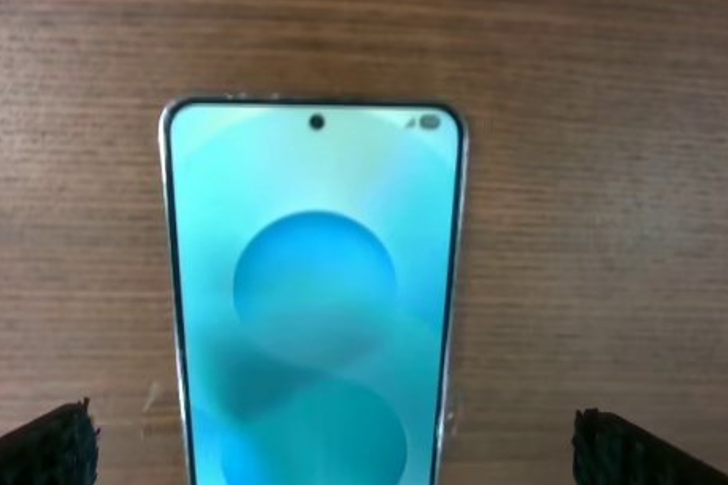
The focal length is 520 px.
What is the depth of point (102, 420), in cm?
14.2
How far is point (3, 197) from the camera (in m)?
0.12
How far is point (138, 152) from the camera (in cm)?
12.4
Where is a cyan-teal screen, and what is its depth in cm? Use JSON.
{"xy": [311, 317], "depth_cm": 13.0}
